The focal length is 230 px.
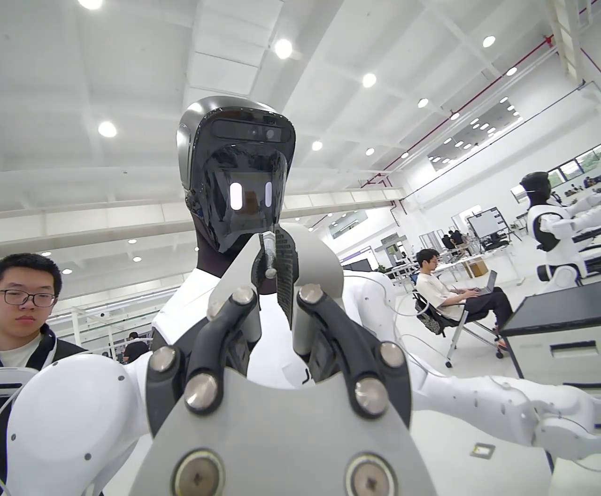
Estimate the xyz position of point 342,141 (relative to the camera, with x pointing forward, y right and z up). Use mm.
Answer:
(5385, 1275, 2374)

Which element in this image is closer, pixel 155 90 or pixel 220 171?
pixel 220 171

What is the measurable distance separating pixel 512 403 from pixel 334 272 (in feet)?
1.71

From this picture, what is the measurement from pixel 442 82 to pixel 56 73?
6.81 m

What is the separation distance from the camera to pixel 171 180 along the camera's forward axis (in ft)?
15.34

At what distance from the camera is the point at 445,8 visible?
331.6cm

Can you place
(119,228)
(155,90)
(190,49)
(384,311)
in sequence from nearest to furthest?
(384,311) → (190,49) → (155,90) → (119,228)

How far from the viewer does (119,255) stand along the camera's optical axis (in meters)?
5.66

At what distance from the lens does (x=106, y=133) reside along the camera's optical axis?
11.235 ft

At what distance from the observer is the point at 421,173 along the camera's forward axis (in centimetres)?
700.2

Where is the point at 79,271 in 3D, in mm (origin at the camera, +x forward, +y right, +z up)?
(5521, -5189, -781)

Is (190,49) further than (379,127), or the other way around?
(379,127)

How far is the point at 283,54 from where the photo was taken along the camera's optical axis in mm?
3354

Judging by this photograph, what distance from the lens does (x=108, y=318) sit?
549.8 cm

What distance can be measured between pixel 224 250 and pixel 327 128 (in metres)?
5.29

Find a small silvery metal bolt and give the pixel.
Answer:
[267, 256]

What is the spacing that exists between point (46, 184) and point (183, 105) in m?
2.82

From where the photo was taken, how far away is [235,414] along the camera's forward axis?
54 mm
